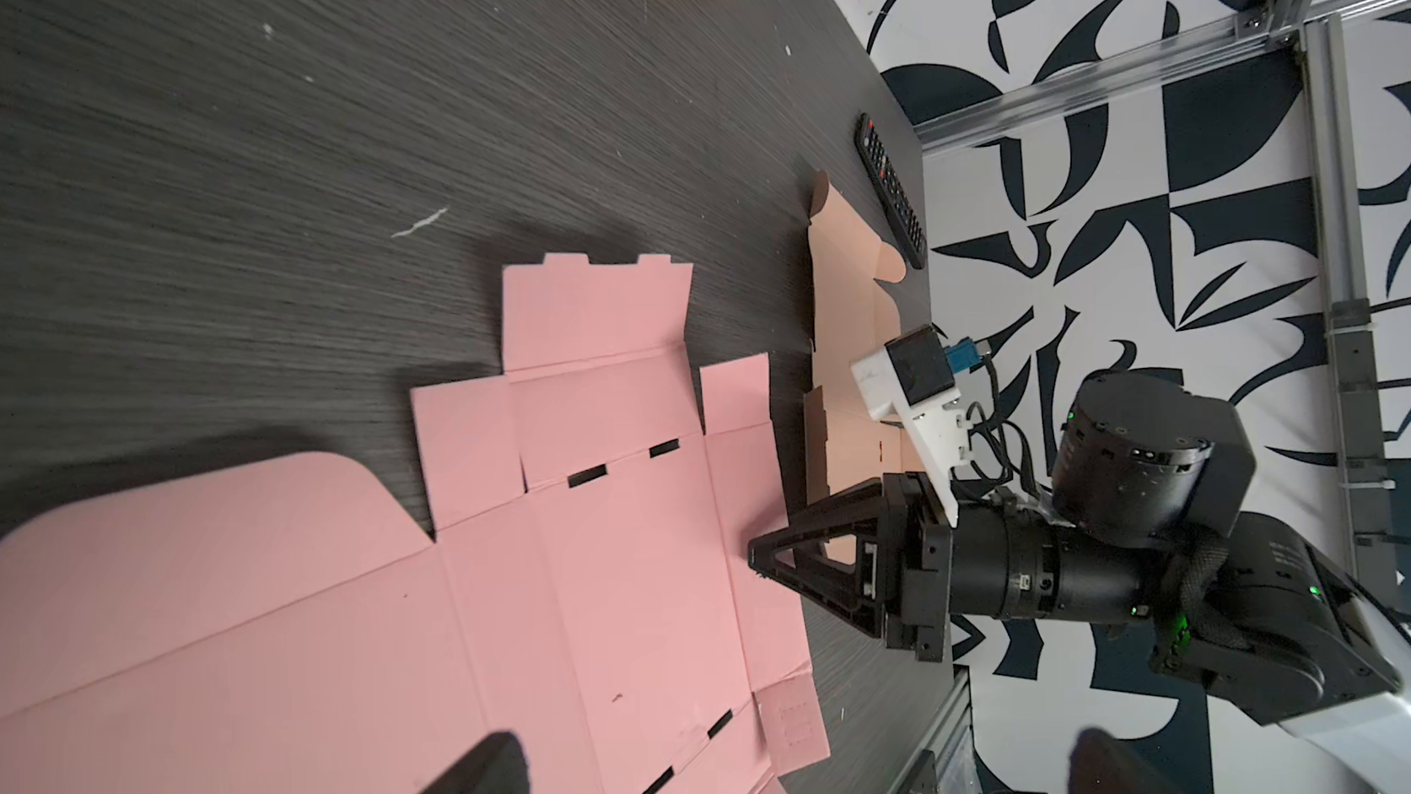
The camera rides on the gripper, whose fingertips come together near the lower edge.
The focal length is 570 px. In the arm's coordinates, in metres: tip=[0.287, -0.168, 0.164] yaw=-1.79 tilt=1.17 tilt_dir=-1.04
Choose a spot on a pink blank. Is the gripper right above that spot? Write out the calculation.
Pink blank: pixel (131, 573)
Going straight down, the gripper lands at: (339, 685)
Gap right in the picture ≈ -0.047 m
Gap up in the picture ≈ 0.031 m
Picture right, in the arm's axes = (cos(yaw), sin(yaw)) = (cos(-1.79), sin(-1.79)) = (-0.217, -0.976)
Picture up, in the arm's axes = (-sin(yaw), cos(yaw)) = (0.976, -0.217)
Move = gap right × picture right + gap up × picture up = -0.047 × (-0.217, -0.976) + 0.031 × (0.976, -0.217) = (0.040, 0.039) m
New position = tip + move = (0.287, -0.168) + (0.040, 0.039) = (0.327, -0.129) m
Distance to move = √(0.040² + 0.039²) = 0.056 m
Lined up (within 0.02 m)? 0.056 ≥ 0.02, so no
